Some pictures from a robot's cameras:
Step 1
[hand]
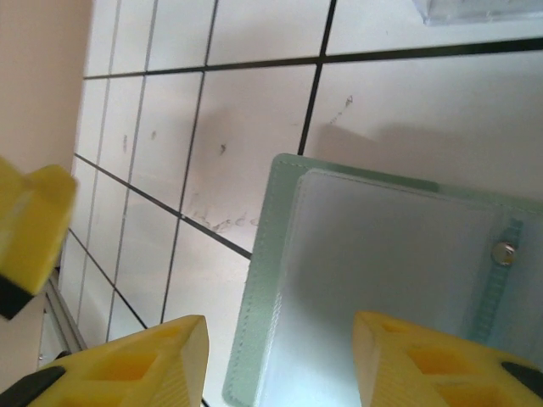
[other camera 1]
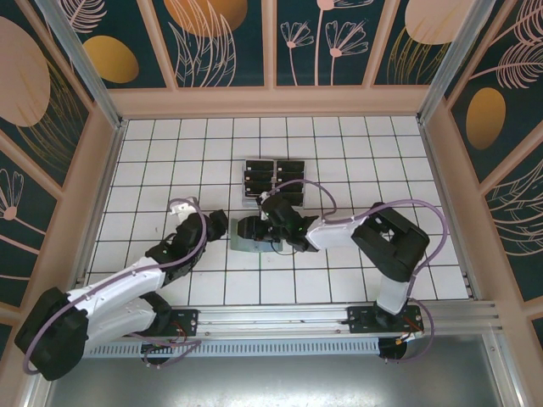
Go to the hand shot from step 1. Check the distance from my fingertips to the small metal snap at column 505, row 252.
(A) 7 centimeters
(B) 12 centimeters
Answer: A
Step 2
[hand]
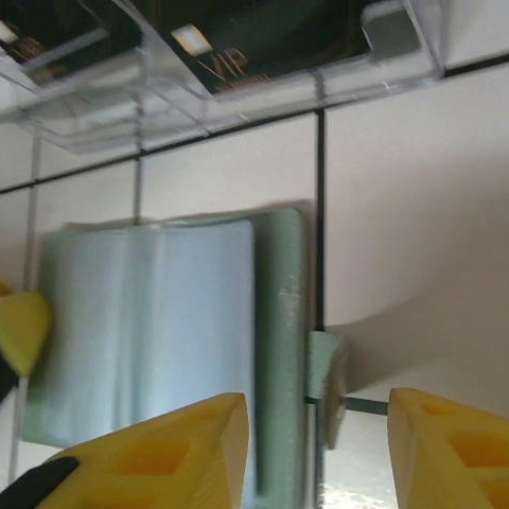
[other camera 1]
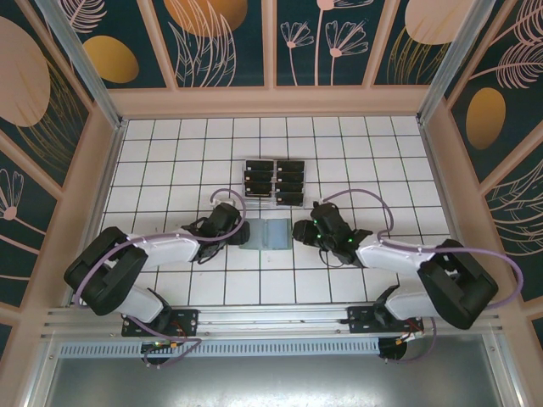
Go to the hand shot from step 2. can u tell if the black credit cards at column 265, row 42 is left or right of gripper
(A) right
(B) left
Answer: B
